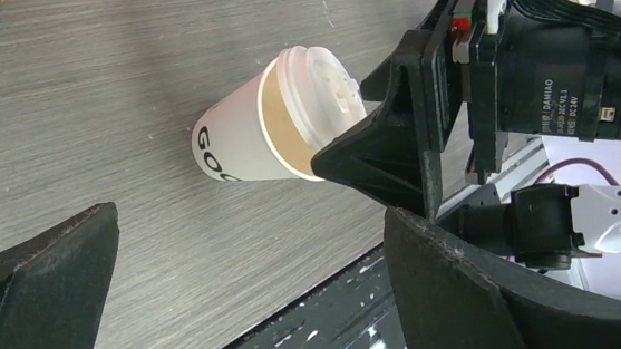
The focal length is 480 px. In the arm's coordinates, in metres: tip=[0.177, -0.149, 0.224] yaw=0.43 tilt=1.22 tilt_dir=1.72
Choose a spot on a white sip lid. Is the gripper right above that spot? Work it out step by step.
White sip lid: at (318, 85)
Going straight down, the gripper lands at: (55, 248)
Gap right in the picture ≈ 0.117 m
Gap up in the picture ≈ 0.101 m
Picture right, in the arm's axes = (cos(yaw), sin(yaw)) = (cos(0.43), sin(0.43)) = (0.909, 0.417)
Picture up, in the arm's axes = (-sin(yaw), cos(yaw)) = (-0.417, 0.909)
Move = gap right × picture right + gap up × picture up = 0.117 × (0.909, 0.417) + 0.101 × (-0.417, 0.909) = (0.064, 0.141) m
Goal = tip + move = (0.177, -0.149) + (0.064, 0.141) = (0.241, -0.008) m
Distance to move = √(0.064² + 0.141²) = 0.155 m
Lined up (within 0.02 m)? 0.155 ≥ 0.02, so no
